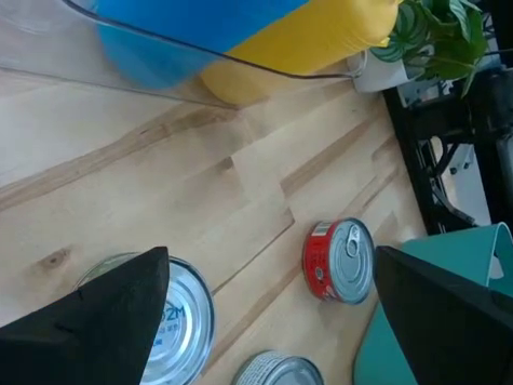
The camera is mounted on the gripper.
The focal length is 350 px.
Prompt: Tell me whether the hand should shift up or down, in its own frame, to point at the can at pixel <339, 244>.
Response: down

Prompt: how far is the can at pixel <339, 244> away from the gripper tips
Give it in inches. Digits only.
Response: 9.6

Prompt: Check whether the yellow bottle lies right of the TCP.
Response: yes

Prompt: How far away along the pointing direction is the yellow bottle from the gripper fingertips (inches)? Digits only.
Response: 4.8

